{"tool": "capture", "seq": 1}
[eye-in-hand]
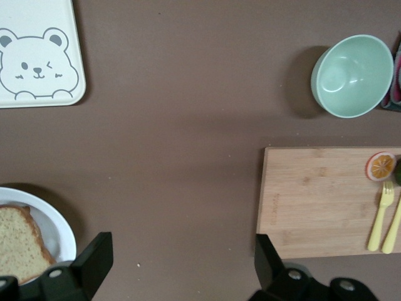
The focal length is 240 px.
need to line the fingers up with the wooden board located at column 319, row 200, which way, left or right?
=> right
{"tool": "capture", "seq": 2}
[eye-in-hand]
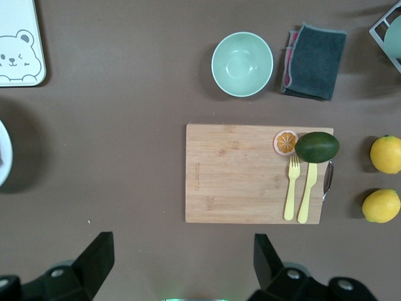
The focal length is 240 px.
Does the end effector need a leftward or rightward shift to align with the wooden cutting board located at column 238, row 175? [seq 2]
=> right
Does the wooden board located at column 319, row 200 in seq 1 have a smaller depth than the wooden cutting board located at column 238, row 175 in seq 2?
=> Yep
